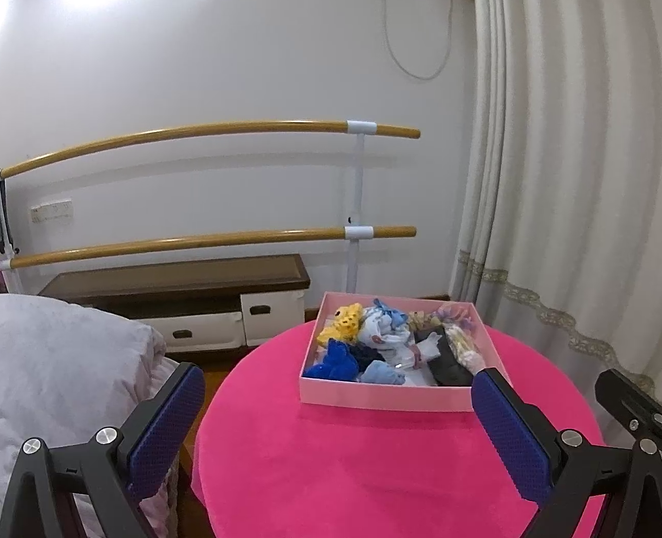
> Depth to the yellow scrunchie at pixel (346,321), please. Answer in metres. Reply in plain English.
Roughly 0.57 m from the viewpoint.
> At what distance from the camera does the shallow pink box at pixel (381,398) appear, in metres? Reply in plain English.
It's about 0.44 m away.
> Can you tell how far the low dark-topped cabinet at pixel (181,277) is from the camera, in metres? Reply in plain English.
The low dark-topped cabinet at pixel (181,277) sits about 1.79 m away.
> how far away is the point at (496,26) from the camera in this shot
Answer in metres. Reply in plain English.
I'd estimate 1.28 m.
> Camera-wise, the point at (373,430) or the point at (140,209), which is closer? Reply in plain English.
Should be the point at (373,430).
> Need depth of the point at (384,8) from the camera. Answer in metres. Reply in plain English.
1.47 m from the camera.
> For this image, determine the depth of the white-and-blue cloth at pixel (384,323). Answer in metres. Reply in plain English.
Somewhere near 0.57 m.
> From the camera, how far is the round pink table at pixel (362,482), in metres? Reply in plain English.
0.33 m.
